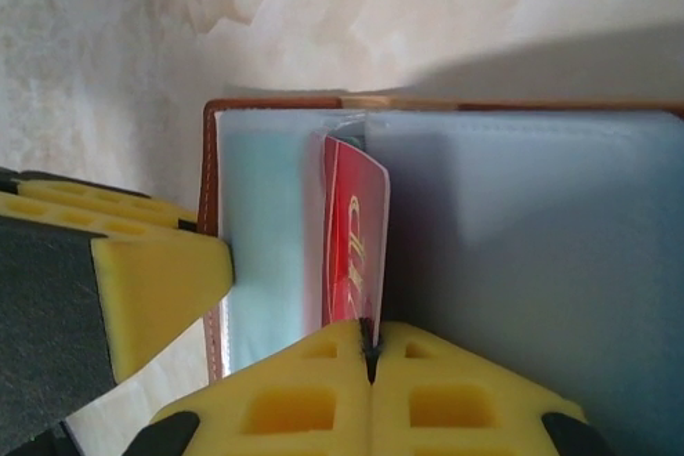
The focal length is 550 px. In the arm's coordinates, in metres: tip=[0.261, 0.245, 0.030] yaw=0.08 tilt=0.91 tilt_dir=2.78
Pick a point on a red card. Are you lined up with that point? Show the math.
Red card: at (348, 225)
Spot straight below the gripper: (419, 334)
Offset right in the picture ≈ -0.016 m
Offset up in the picture ≈ 0.018 m
Picture right, in the arm's axes = (cos(yaw), sin(yaw)) = (cos(0.08), sin(0.08)) = (0.997, 0.080)
Picture up, in the arm's axes = (-sin(yaw), cos(yaw)) = (-0.080, 0.997)
Move = offset right × picture right + offset up × picture up = -0.016 × (0.997, 0.080) + 0.018 × (-0.080, 0.997) = (-0.017, 0.017) m
Goal = tip + move = (0.261, 0.245) + (-0.017, 0.017) = (0.244, 0.262) m
Distance to move = √((-0.017)² + 0.017²) = 0.024 m
Lined up (within 0.02 m)? 0.024 ≥ 0.02, so no
